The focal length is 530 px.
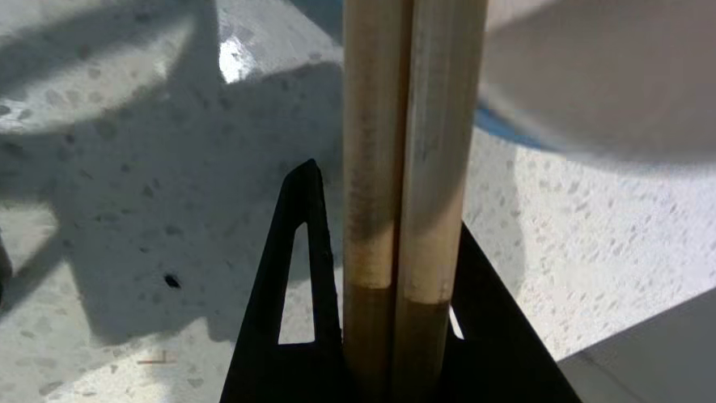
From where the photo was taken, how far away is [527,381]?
0.253 ft

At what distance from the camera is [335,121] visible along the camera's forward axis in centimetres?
12.8

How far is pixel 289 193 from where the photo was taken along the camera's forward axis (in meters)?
0.120

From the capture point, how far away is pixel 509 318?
89 mm

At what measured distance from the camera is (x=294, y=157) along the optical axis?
12.6 centimetres

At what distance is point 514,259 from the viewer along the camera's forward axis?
183 mm

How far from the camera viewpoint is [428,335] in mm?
77
